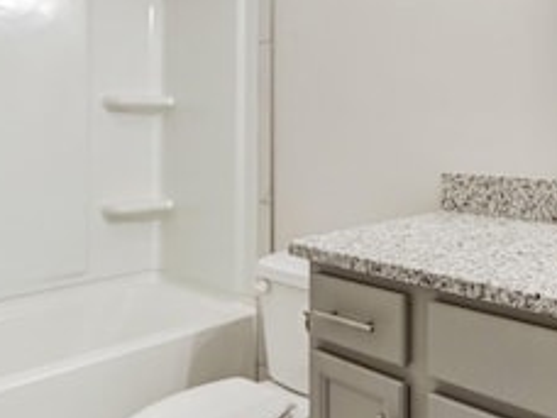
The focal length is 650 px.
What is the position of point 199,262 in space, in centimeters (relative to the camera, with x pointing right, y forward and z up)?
(-29, 276, -19)

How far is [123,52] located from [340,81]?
1.16 m

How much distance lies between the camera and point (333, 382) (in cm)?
135

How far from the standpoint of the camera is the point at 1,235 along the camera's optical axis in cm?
260

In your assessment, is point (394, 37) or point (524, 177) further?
point (394, 37)

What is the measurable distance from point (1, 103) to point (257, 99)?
36.4 inches

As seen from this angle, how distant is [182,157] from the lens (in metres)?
2.80

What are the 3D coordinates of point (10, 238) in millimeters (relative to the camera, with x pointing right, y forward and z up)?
(-933, 2617, -73)

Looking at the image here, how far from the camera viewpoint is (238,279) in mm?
2566

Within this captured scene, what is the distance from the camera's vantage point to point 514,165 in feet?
5.06

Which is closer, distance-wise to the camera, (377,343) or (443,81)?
(377,343)

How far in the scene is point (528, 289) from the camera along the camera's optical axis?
0.94 metres

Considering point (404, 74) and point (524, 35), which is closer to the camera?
point (524, 35)

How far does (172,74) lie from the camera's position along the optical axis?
111 inches

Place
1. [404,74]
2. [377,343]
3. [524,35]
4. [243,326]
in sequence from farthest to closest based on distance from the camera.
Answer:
[243,326] → [404,74] → [524,35] → [377,343]

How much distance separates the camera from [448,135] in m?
1.70

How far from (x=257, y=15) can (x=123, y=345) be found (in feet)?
3.89

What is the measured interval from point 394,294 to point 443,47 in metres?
0.80

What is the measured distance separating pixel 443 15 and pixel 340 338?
2.96ft

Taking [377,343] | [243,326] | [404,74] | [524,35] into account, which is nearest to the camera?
[377,343]

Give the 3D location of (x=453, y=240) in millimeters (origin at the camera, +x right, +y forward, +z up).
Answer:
(363, 1314, -62)

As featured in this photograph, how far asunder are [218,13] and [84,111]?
2.20ft

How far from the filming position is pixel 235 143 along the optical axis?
2481 mm
